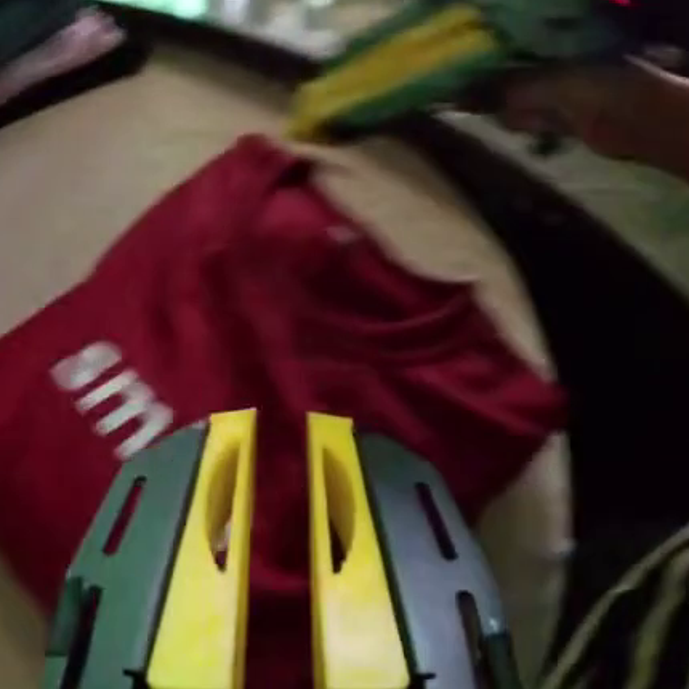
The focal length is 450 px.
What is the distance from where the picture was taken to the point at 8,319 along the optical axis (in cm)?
21.6

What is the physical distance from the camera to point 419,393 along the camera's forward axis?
0.21 m

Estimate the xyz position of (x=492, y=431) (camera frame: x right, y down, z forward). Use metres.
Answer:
(0.071, 0.039, 0.205)

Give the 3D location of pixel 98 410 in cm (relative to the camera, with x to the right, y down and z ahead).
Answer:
(-11.4, 2.8, 18.6)

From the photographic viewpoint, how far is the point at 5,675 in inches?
4.90

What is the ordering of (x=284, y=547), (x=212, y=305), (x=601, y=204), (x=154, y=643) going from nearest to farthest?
(x=154, y=643) → (x=284, y=547) → (x=212, y=305) → (x=601, y=204)

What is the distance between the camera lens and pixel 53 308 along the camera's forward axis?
0.701 feet

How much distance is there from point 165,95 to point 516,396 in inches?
14.79

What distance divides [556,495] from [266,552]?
17.0cm

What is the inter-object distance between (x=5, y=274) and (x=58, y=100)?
0.22m

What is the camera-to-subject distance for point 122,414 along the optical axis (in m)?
0.19

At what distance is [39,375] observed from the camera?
0.19 m

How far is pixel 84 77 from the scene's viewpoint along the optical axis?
354mm

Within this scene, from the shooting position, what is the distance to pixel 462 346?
0.23m

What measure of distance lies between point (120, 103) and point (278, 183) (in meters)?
0.20

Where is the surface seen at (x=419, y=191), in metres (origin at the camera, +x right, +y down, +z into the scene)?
(0.060, -0.121, 0.348)

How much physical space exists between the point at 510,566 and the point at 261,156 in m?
0.30

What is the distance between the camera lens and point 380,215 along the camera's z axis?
0.32 m

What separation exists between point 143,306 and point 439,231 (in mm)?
213

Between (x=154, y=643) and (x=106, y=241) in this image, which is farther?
(x=106, y=241)

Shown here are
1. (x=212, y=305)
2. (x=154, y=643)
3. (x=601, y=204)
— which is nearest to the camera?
(x=154, y=643)

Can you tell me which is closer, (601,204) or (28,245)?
(28,245)

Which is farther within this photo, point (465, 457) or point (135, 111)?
point (135, 111)
